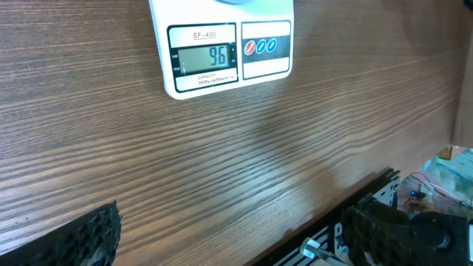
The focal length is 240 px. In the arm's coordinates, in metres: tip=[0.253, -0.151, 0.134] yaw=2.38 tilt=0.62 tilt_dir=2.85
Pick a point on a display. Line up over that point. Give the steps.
Display: pixel (202, 58)
Going straight down, the gripper lands at: (148, 143)
Offset right in the picture ≈ 0.046 m
Offset up in the picture ≈ 0.076 m
Picture right, in the arm's axes = (cos(yaw), sin(yaw)) = (cos(2.38), sin(2.38)) = (-0.724, 0.690)
Picture up, in the arm's axes = (-sin(yaw), cos(yaw)) = (-0.690, -0.724)
Move = offset right × picture right + offset up × picture up = 0.046 × (-0.724, 0.690) + 0.076 × (-0.690, -0.724) = (-0.086, -0.023) m
Goal = tip + move = (0.253, -0.151) + (-0.086, -0.023) = (0.167, -0.174) m
Distance to move = √((-0.086)² + (-0.023)²) = 0.089 m
Lined up before the move (within 0.02 m)? 0.089 ≥ 0.02, so no
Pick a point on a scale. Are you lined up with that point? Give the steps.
Scale: pixel (225, 39)
Going straight down, the gripper lands at: (148, 143)
Offset right in the picture ≈ 0.069 m
Offset up in the picture ≈ 0.095 m
Picture right, in the arm's axes = (cos(yaw), sin(yaw)) = (cos(2.38), sin(2.38)) = (-0.724, 0.690)
Picture up, in the arm's axes = (-sin(yaw), cos(yaw)) = (-0.690, -0.724)
Move = offset right × picture right + offset up × picture up = 0.069 × (-0.724, 0.690) + 0.095 × (-0.690, -0.724) = (-0.116, -0.021) m
Goal = tip + move = (0.253, -0.151) + (-0.116, -0.021) = (0.137, -0.172) m
Distance to move = √((-0.116)² + (-0.021)²) = 0.118 m
Lined up (within 0.02 m)? 0.118 ≥ 0.02, so no
